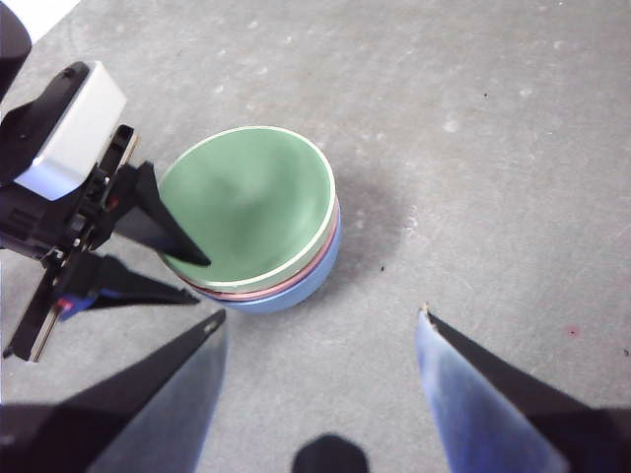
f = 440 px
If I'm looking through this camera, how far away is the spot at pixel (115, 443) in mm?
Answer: Maybe 71 millimetres.
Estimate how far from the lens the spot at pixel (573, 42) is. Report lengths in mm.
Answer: The camera is 502 millimetres from the spot at pixel (573, 42).
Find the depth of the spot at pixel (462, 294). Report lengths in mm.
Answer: Close to 380 millimetres.
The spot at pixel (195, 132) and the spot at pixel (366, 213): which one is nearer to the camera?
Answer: The spot at pixel (366, 213) sits closer.
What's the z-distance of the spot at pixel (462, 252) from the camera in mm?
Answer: It's roughly 400 millimetres from the lens.
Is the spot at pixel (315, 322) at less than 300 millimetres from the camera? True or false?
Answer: false
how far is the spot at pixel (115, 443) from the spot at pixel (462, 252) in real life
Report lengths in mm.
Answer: Somewhere around 365 millimetres.
